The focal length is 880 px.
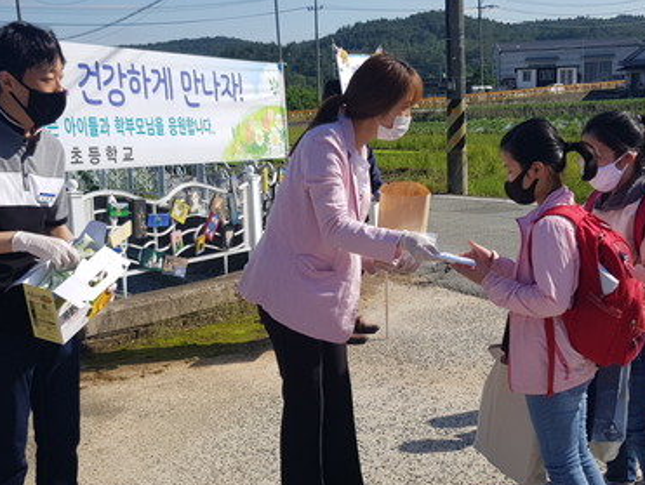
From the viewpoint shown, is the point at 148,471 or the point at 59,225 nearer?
the point at 59,225

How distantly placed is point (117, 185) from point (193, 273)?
1902mm

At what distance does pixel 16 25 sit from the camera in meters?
2.74

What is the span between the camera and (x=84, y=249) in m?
2.85

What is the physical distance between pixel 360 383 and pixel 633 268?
8.18ft

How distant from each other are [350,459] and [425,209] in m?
2.15

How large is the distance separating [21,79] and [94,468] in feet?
6.73

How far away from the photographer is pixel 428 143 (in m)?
28.8

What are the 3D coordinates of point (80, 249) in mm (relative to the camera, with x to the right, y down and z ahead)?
(-788, 23, 2845)

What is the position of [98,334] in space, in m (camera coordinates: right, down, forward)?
(-1.53, 0.63, 5.92)

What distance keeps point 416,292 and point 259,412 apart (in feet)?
10.3

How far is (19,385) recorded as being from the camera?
2.75m

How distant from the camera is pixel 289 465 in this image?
3295mm

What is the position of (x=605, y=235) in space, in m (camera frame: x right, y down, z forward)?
(0.88, -0.02, 2.77)

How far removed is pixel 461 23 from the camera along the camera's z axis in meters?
15.2

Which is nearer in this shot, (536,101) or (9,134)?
(9,134)

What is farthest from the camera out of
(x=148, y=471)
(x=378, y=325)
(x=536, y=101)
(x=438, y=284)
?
(x=536, y=101)

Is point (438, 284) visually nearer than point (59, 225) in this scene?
No

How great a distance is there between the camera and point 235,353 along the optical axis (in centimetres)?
584

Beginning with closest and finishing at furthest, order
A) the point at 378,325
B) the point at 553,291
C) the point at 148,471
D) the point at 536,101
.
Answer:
1. the point at 553,291
2. the point at 148,471
3. the point at 378,325
4. the point at 536,101

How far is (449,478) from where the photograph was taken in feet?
12.7

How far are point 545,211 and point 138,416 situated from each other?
279 centimetres

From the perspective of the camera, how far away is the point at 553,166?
2.87m
